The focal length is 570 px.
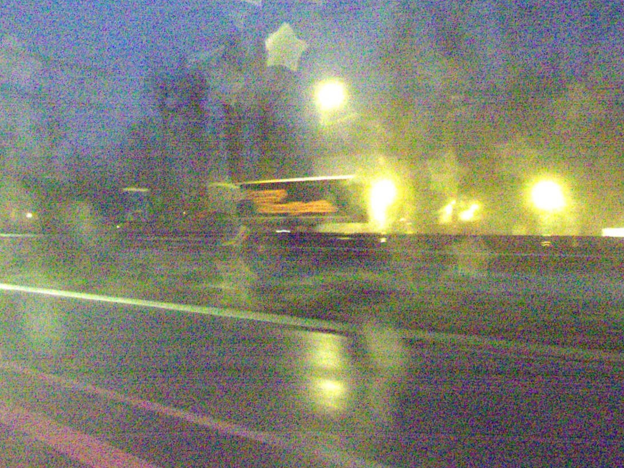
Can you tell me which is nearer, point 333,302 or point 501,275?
point 333,302

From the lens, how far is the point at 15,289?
40.6 feet

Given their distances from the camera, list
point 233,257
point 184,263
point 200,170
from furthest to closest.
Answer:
point 200,170 > point 184,263 > point 233,257

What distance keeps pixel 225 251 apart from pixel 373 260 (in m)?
4.41

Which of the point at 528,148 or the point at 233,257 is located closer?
the point at 233,257

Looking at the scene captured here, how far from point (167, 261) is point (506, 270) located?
27.7 feet

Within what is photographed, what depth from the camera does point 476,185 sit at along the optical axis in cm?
4126

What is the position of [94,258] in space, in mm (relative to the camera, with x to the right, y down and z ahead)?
(-6582, 708, 16801)

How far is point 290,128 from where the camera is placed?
5222 centimetres

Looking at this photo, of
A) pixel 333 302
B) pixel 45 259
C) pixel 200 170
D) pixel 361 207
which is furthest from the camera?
pixel 200 170

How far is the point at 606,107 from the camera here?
1445 inches

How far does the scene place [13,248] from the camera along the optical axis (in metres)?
21.0

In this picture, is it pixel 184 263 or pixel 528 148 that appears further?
pixel 528 148

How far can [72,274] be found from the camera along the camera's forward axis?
13.4 metres

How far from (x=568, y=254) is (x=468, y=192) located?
30.5 m

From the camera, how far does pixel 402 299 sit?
29.6ft

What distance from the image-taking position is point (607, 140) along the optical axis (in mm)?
37349

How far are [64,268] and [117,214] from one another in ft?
116

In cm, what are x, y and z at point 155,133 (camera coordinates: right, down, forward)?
(-1781, -1115, 6333)

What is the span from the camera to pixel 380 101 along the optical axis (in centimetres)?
4352

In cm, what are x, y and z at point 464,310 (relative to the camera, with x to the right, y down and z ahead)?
(214, 104, 824)

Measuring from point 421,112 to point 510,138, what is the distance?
32.9ft

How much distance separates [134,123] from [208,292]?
185 ft
